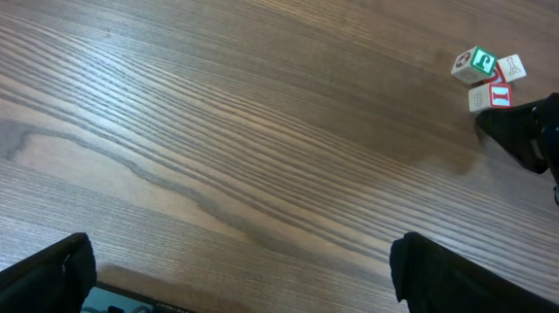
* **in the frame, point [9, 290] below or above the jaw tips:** below
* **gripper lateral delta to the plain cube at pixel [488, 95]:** 278 millimeters right
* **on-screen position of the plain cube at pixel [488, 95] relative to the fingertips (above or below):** above
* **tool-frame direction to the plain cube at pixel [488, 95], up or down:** down
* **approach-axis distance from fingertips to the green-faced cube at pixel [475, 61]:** 300 millimeters
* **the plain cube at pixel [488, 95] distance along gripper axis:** 278 millimeters
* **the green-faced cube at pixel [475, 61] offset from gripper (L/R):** 266 millimeters right
